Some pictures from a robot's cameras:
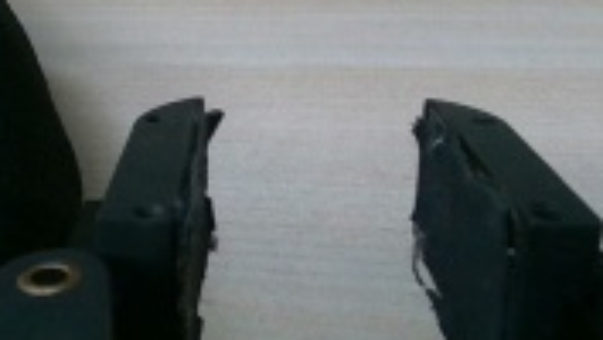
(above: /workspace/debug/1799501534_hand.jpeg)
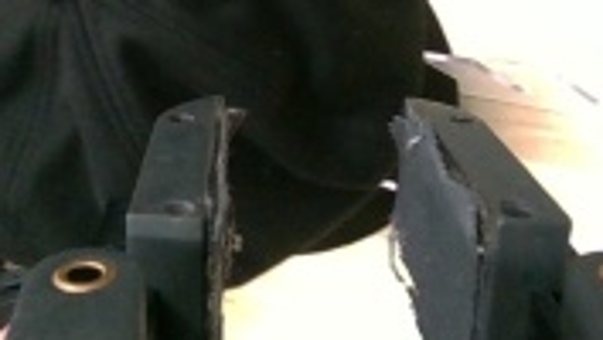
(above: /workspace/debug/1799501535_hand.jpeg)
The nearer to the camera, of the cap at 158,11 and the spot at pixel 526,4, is the cap at 158,11.
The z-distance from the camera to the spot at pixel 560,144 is 37.3 centimeters.
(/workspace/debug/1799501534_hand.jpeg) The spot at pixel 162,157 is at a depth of 8.5 centimeters.
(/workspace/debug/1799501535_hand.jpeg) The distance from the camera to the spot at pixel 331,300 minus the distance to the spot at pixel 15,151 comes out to 19.4 centimeters.
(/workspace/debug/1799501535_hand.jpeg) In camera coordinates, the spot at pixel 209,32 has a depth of 22.1 centimeters.
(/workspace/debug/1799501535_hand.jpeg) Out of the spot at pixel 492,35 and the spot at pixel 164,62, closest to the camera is the spot at pixel 164,62.
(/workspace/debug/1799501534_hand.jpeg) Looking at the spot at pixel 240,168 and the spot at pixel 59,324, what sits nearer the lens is the spot at pixel 59,324.
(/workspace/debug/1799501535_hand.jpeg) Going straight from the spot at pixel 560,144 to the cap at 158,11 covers 23.3 centimeters.
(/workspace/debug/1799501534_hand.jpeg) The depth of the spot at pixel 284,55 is 17.4 centimeters.
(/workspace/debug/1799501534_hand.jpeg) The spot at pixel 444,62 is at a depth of 16.3 centimeters.
